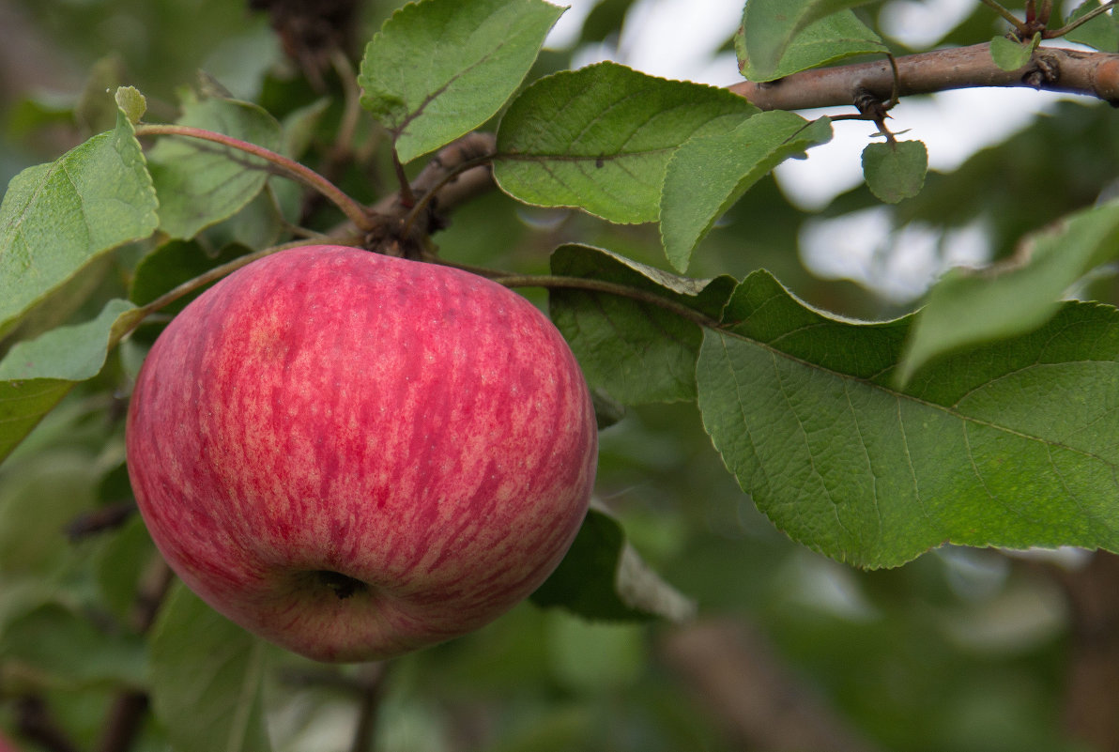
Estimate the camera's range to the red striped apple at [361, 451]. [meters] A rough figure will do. 0.21
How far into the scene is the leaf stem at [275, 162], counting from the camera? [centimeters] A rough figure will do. 25
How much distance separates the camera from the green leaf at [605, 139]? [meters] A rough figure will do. 0.25
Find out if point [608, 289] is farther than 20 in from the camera no
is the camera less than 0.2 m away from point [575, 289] no
